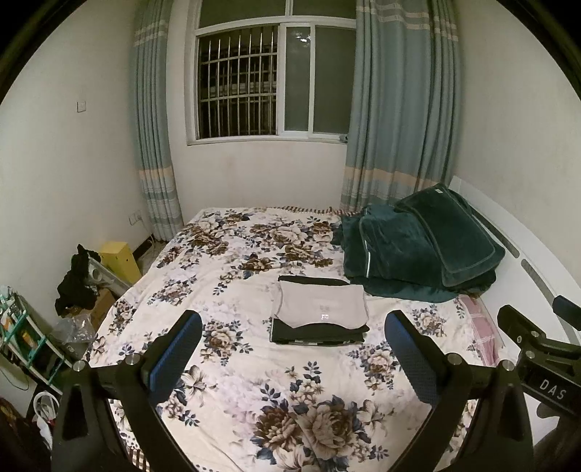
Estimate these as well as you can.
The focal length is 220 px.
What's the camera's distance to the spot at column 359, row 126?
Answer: around 4.2 feet
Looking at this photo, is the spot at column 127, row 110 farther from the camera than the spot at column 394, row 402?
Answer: yes
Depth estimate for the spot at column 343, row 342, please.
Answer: around 2.3 feet
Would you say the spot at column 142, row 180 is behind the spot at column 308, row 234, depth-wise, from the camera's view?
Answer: yes
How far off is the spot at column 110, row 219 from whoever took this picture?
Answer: around 4.7 feet
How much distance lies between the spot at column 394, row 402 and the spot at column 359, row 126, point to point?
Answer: around 4.8 feet
